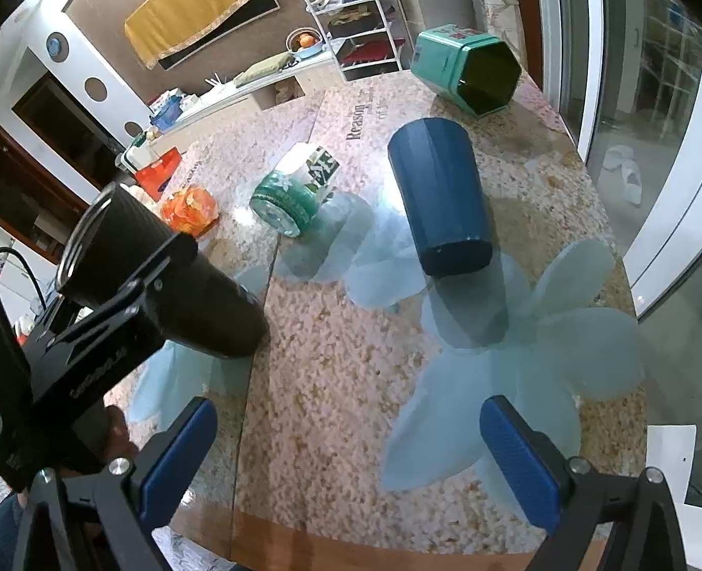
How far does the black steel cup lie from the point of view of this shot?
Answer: about 7.6 inches
